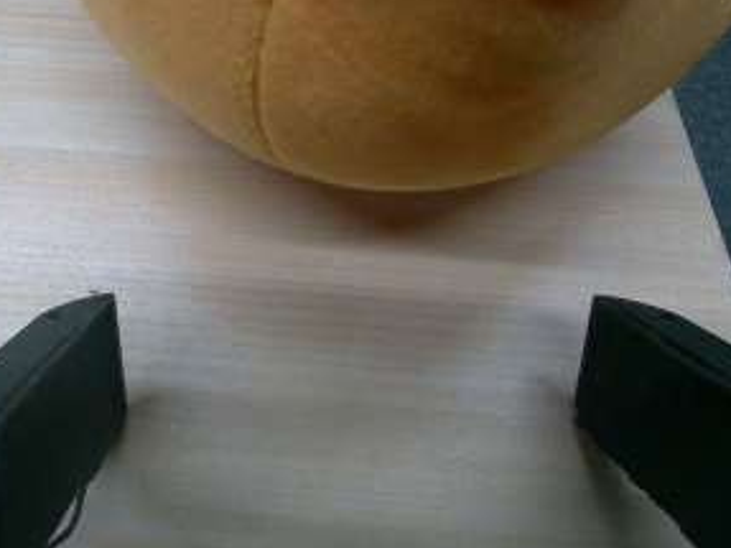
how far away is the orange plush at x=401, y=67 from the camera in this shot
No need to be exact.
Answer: 3 in
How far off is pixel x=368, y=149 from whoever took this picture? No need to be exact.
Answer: 3 in
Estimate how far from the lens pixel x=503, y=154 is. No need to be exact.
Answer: 3 in
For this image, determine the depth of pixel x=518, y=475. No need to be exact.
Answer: 4 in
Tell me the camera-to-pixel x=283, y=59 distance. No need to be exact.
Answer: 3 in
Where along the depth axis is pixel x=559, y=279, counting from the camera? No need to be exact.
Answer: 5 in
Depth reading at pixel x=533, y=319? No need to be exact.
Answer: 5 in
